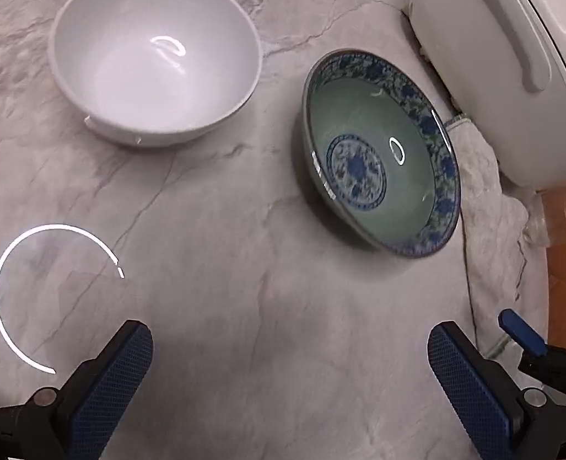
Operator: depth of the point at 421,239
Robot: Approximately 221 mm.
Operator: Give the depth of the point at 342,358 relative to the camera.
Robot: Approximately 221 mm.
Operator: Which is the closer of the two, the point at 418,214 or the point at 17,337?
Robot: The point at 17,337.
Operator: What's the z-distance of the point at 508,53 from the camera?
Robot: Approximately 248 mm.
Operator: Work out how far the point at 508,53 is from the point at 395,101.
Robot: Approximately 149 mm.
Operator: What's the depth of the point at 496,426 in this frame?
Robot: Approximately 61 mm.
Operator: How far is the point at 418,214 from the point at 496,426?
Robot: Approximately 202 mm.
